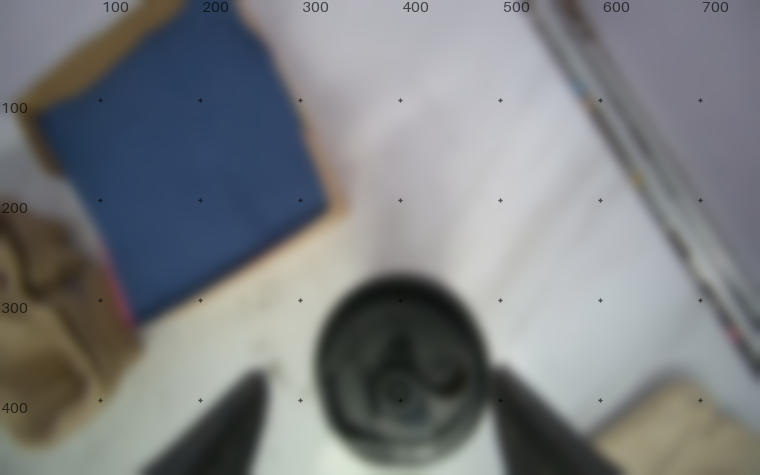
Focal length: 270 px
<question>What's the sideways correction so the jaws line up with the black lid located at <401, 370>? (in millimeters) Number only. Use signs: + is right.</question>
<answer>12</answer>
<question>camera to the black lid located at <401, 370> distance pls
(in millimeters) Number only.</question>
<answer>116</answer>
